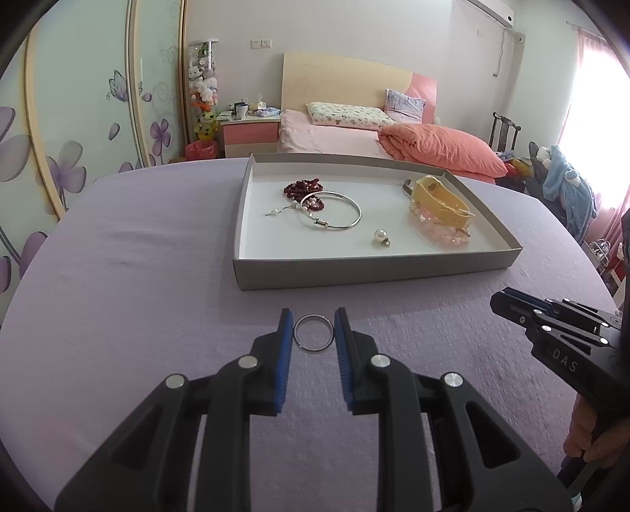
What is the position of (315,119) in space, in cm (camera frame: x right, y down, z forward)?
(0.9, -98.9, 154.1)

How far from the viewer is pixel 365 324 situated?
0.177 m

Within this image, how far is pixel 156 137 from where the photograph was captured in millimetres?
1253

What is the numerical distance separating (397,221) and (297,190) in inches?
5.01

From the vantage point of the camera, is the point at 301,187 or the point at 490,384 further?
the point at 301,187

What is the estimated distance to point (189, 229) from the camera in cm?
23.5

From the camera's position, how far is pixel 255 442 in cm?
11.0

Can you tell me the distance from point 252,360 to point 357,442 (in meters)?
0.101

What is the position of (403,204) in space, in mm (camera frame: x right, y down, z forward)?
(120, -70, 306)

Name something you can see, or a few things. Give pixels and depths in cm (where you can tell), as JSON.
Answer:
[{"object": "silver bangle", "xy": [333, 214]}, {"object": "tray", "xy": [377, 271], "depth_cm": 19.3}, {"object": "purple tabletop", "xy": [130, 275], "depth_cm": 18.3}, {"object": "silver ring", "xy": [314, 333]}]

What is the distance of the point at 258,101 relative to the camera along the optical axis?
170.8cm

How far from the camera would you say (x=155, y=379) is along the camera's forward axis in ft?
0.412

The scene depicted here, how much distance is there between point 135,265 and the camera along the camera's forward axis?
0.633 ft

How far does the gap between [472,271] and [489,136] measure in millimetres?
3163

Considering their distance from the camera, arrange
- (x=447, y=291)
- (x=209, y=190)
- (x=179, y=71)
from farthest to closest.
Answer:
1. (x=179, y=71)
2. (x=209, y=190)
3. (x=447, y=291)

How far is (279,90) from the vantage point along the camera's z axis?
1.716 metres

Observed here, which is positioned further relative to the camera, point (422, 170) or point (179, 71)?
point (179, 71)

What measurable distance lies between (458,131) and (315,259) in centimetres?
151.7
